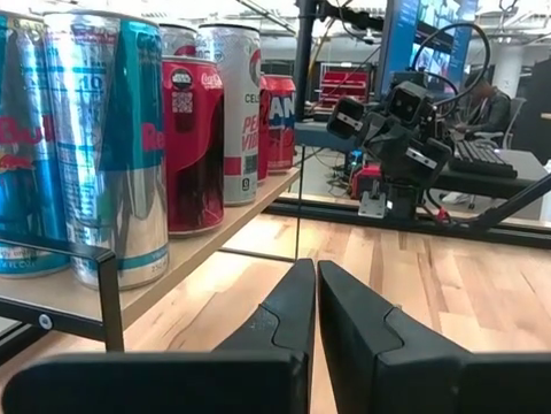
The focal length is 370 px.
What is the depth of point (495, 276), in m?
0.554
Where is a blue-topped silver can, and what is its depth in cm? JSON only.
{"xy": [103, 44], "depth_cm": 16.4}
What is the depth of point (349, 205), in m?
0.802
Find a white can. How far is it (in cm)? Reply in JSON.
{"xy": [229, 40], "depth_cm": 30.2}
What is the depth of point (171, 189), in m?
0.252
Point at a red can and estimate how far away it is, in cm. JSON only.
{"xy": [193, 85], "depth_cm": 23.9}
